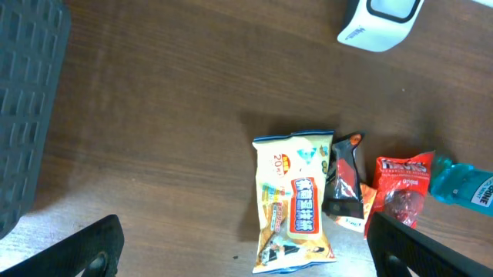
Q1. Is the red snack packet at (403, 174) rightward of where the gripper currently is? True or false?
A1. true

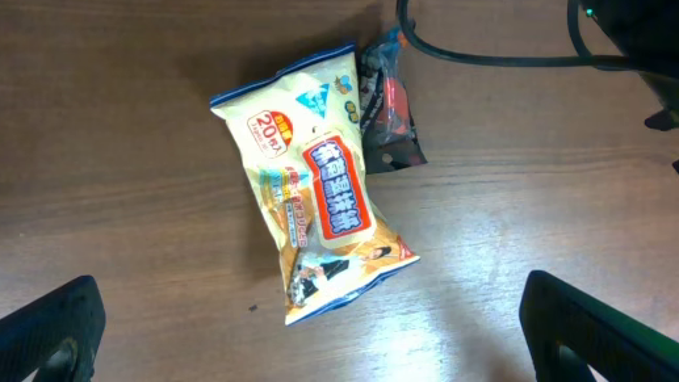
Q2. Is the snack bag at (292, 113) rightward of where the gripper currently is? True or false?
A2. false

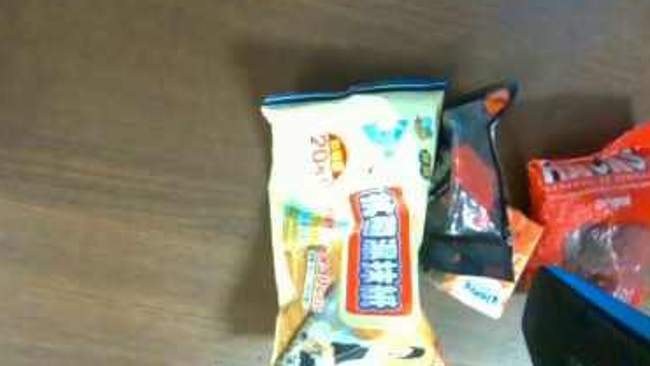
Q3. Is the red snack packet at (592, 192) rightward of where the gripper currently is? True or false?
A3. true

